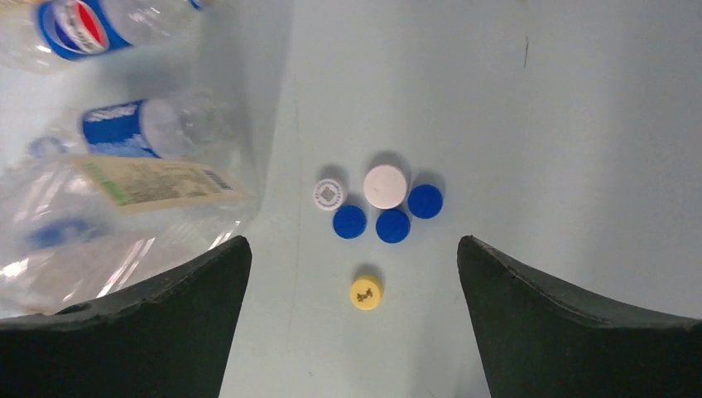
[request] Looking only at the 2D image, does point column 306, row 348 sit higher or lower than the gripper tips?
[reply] Lower
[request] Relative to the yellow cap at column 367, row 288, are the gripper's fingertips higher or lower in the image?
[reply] Higher
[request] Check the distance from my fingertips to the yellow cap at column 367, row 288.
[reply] About 18.3 centimeters
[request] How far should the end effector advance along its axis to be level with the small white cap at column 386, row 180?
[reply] About 13.2 centimeters
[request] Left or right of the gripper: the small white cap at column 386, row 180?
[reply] Right
